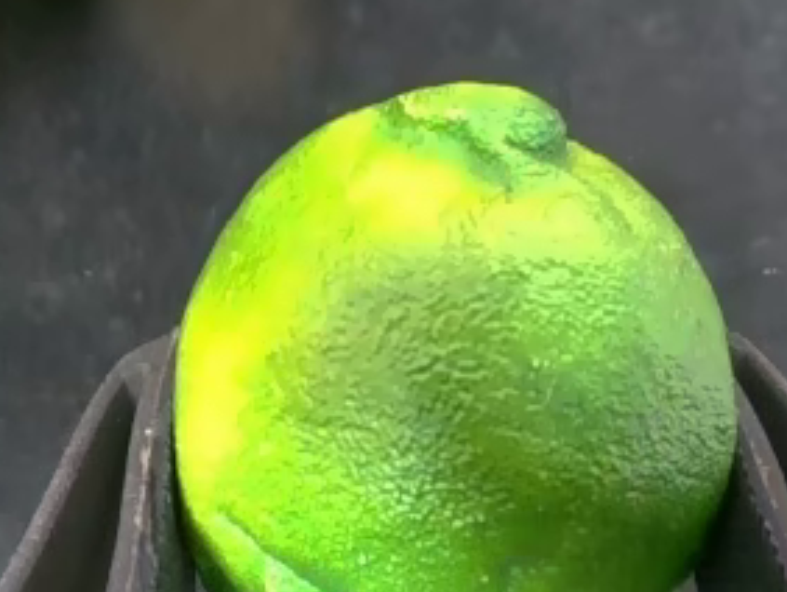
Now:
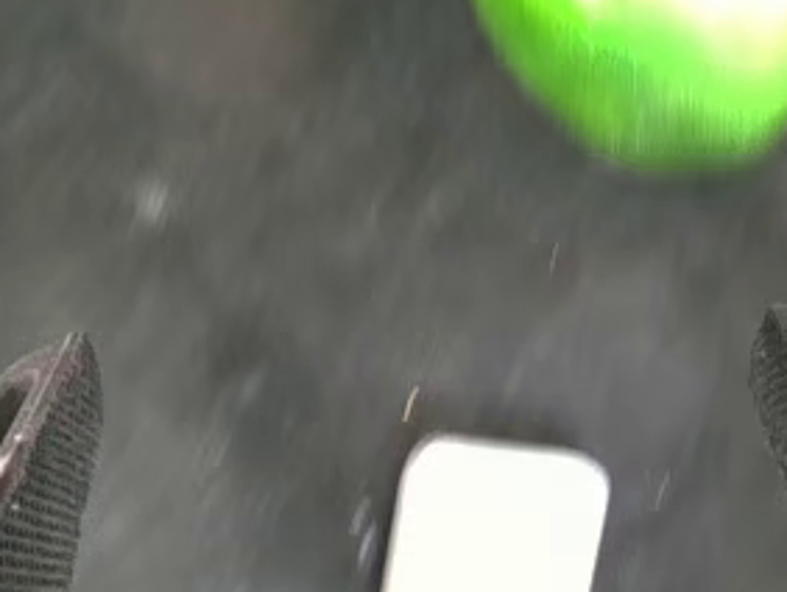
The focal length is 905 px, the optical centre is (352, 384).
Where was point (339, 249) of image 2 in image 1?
out of view
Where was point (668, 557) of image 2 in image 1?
out of view
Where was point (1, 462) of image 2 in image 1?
on the gripper
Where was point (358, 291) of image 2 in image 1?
out of view
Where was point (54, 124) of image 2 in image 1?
out of view
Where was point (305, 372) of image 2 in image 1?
out of view
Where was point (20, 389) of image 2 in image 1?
on the gripper
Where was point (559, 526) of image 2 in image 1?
out of view
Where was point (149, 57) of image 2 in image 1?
out of view
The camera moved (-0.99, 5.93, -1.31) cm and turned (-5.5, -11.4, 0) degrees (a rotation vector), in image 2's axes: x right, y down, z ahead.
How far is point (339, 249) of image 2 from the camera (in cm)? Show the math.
Same point in image 1: out of view, so can't triangulate
Depth by eye: about 16.4 cm
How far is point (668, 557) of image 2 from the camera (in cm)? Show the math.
Same point in image 1: out of view, so can't triangulate
Depth by eye: about 18.2 cm
